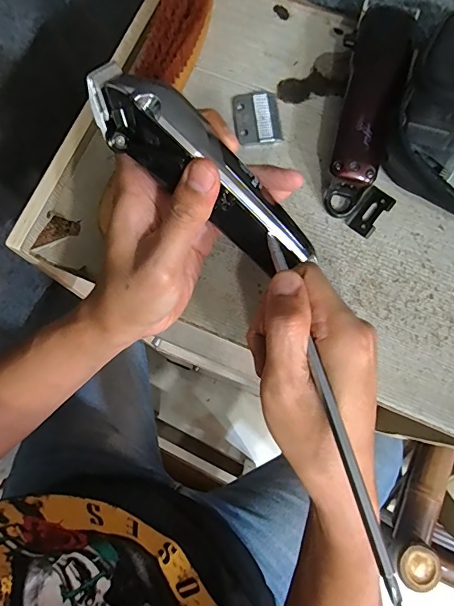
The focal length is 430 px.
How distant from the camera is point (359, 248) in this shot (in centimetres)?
33.0

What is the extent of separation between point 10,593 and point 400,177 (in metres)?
0.385

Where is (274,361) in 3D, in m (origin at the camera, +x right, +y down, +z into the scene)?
(0.025, 0.030, 0.220)

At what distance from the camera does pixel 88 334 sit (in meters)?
0.279

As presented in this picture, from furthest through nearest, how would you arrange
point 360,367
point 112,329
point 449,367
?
point 449,367
point 112,329
point 360,367

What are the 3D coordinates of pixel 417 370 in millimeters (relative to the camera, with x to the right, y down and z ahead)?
(138, 49, 309)

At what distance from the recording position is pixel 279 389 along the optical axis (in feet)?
0.726

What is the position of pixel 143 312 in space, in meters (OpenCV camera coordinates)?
(-0.050, 0.006, 0.257)

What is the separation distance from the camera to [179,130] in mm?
226

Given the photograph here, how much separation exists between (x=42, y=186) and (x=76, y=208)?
29 millimetres

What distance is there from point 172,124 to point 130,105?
0.024m

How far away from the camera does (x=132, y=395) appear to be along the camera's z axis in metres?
0.655

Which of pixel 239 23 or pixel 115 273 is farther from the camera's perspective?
pixel 239 23

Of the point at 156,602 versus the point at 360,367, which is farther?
the point at 156,602

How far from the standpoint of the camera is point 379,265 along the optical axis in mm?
327

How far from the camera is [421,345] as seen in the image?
31.3 cm

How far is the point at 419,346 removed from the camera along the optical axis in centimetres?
31.2

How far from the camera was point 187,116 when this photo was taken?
0.749ft

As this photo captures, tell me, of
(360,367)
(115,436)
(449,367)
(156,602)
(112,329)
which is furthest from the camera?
(115,436)

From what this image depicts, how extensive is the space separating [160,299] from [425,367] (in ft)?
0.651

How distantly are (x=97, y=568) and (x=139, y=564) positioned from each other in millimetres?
56

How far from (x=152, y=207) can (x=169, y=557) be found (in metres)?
0.328
